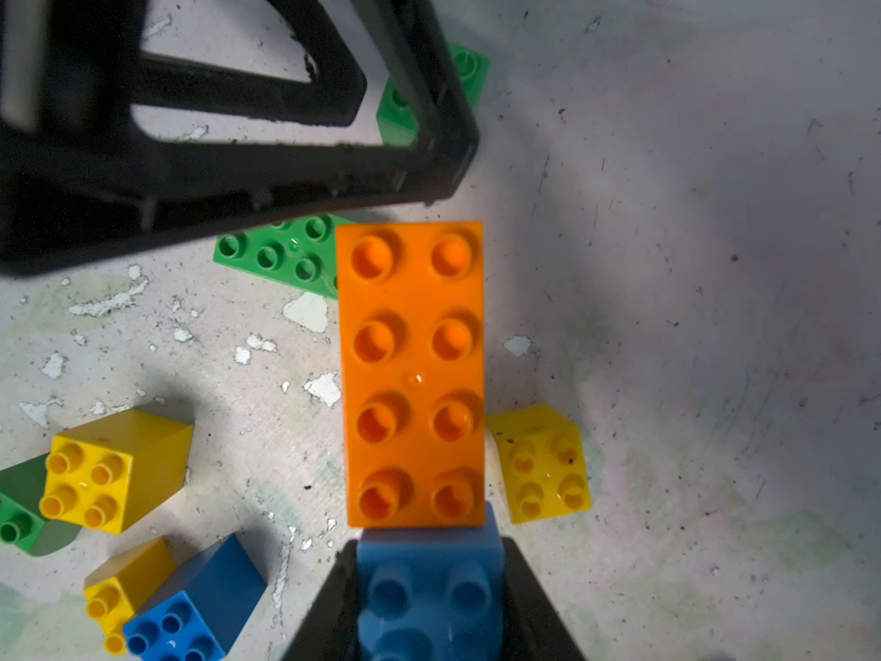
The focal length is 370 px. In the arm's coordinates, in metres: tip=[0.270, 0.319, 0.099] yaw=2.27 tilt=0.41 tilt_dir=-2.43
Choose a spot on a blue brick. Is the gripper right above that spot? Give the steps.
Blue brick: pixel (431, 572)
Where the gripper would land: (423, 555)
Error right in the picture ≈ 0.002 m
Error up in the picture ≈ 0.007 m, ignoring height (the point only appears below the landing spot because of the viewpoint)
Picture right, in the arm's axes = (cos(yaw), sin(yaw)) = (cos(2.27), sin(2.27)) = (-0.644, 0.765)
Picture up, in the arm's axes = (-sin(yaw), cos(yaw)) = (-0.765, -0.644)
Move = error right * picture right + error up * picture up = 0.002 * (-0.644, 0.765) + 0.007 * (-0.765, -0.644) = (-0.007, -0.003) m
New position = tip + move = (0.270, 0.319) + (-0.007, -0.003) = (0.263, 0.316) m
Distance to move = sqrt((-0.007)^2 + (-0.003)^2) = 0.008 m
Lined up (within 0.02 m)? 0.008 < 0.02, so yes
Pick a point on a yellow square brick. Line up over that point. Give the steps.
Yellow square brick: pixel (534, 434)
Where the gripper would land: (423, 555)
Error right in the picture ≈ 0.043 m
Error up in the picture ≈ 0.015 m
Picture right, in the arm's axes = (cos(yaw), sin(yaw)) = (cos(2.27), sin(2.27)) = (-0.644, 0.765)
Picture up, in the arm's axes = (-sin(yaw), cos(yaw)) = (-0.765, -0.644)
Move = error right * picture right + error up * picture up = 0.043 * (-0.644, 0.765) + 0.015 * (-0.765, -0.644) = (-0.039, 0.023) m
New position = tip + move = (0.270, 0.319) + (-0.039, 0.023) = (0.231, 0.342) m
Distance to move = sqrt((-0.039)^2 + 0.023^2) = 0.045 m
Lined up before the move (within 0.02 m)? 0.045 >= 0.02, so no
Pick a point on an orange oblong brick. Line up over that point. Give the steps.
Orange oblong brick: pixel (409, 269)
Where the gripper would land: (423, 555)
Error right in the picture ≈ -0.004 m
Error up in the picture ≈ 0.066 m
Picture right, in the arm's axes = (cos(yaw), sin(yaw)) = (cos(2.27), sin(2.27)) = (-0.644, 0.765)
Picture up, in the arm's axes = (-sin(yaw), cos(yaw)) = (-0.765, -0.644)
Move = error right * picture right + error up * picture up = -0.004 * (-0.644, 0.765) + 0.066 * (-0.765, -0.644) = (-0.048, -0.046) m
New position = tip + move = (0.270, 0.319) + (-0.048, -0.046) = (0.222, 0.273) m
Distance to move = sqrt((-0.048)^2 + (-0.046)^2) = 0.066 m
Lined up before the move (within 0.02 m)? 0.066 >= 0.02, so no
